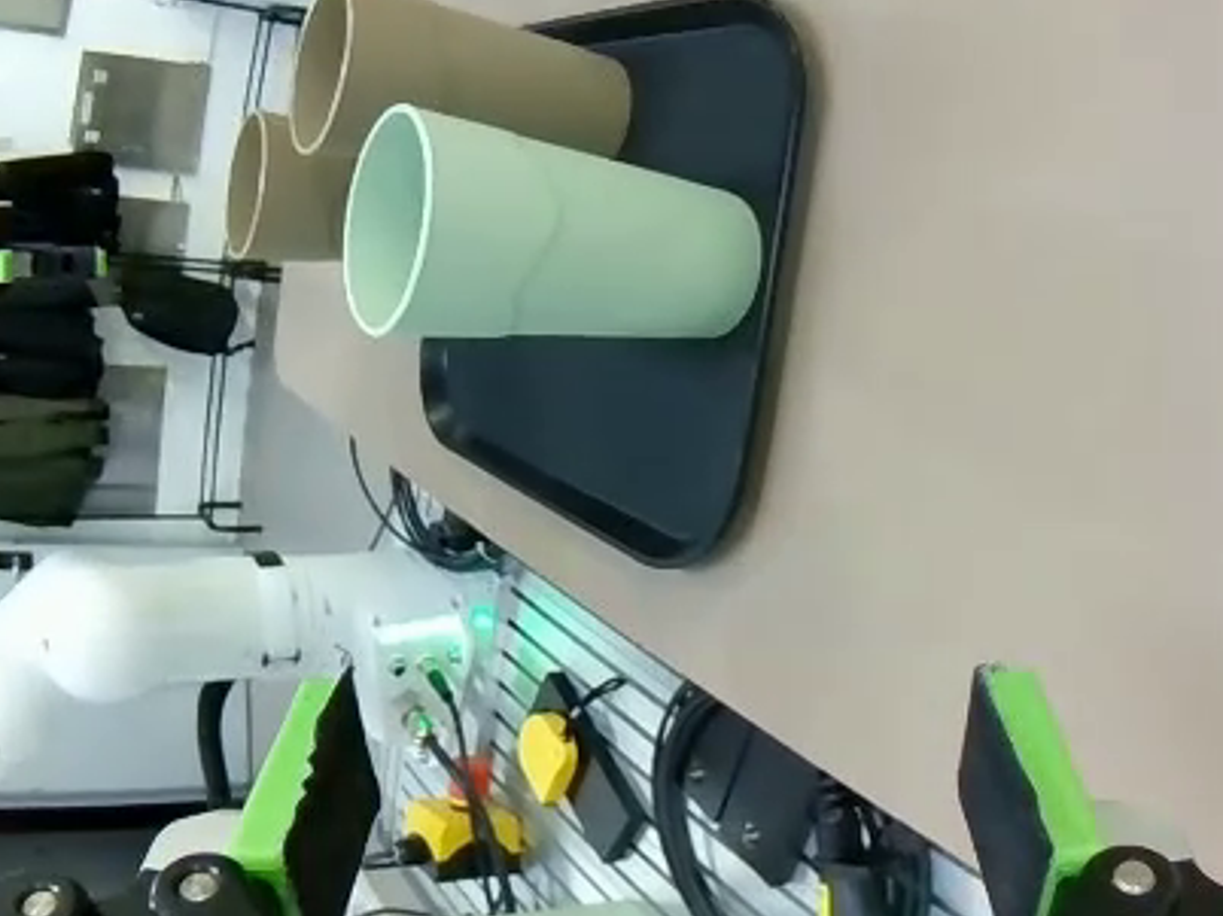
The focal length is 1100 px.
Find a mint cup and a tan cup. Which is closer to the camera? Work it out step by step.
Mint cup: at (482, 232), depth ≈ 38.1 cm
Tan cup: at (378, 50), depth ≈ 46.6 cm
Comparison: 38.1 < 46.6
Closer to the camera: mint cup
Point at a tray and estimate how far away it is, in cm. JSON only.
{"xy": [628, 433], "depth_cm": 54.7}
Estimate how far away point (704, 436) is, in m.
0.496
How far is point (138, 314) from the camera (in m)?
3.758
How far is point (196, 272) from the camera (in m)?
4.101
